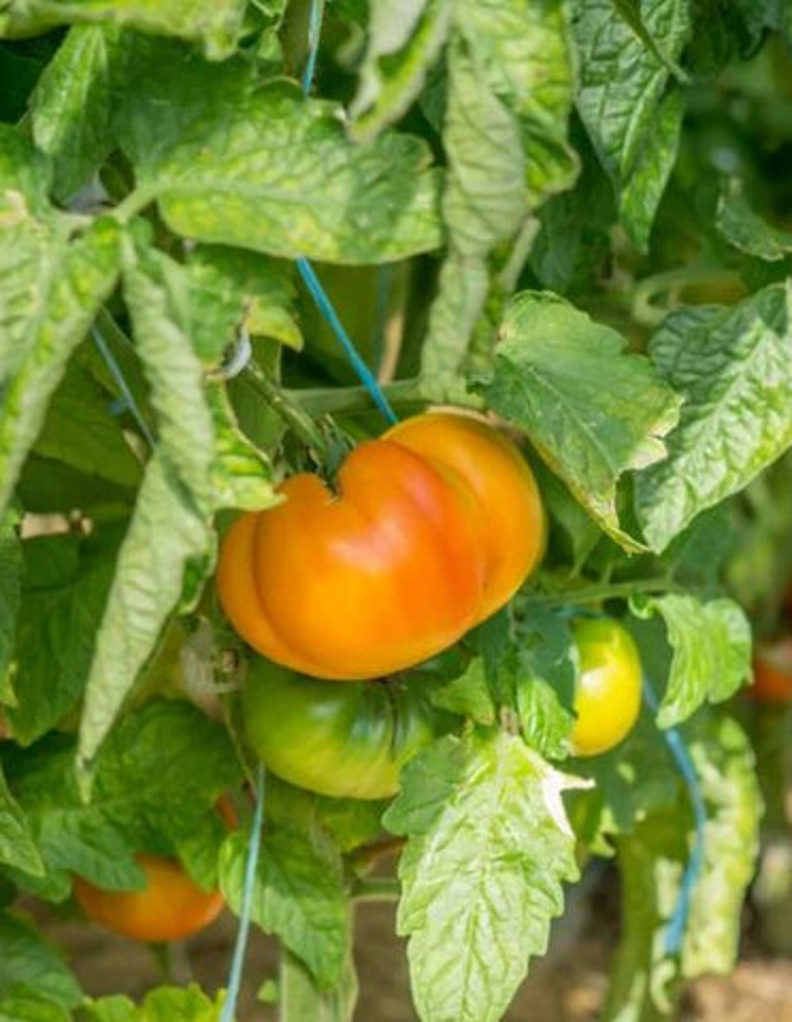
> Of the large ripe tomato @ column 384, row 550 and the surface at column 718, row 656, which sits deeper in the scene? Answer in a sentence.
Comparing the large ripe tomato @ column 384, row 550 with the surface at column 718, row 656, the object at greater depth is the surface at column 718, row 656.
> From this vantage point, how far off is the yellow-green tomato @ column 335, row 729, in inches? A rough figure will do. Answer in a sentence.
The range from the camera to the yellow-green tomato @ column 335, row 729 is 36in.
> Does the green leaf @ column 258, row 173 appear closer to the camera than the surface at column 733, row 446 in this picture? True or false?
True
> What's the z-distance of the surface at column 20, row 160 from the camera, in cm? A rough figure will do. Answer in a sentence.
Looking through the camera, the surface at column 20, row 160 is about 77cm away.
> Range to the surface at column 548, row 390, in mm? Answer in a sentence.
The surface at column 548, row 390 appears at a camera distance of 859mm.
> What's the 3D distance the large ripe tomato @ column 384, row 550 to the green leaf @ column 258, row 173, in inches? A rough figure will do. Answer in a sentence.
Measured point to point, the large ripe tomato @ column 384, row 550 and the green leaf @ column 258, row 173 are 5in apart.
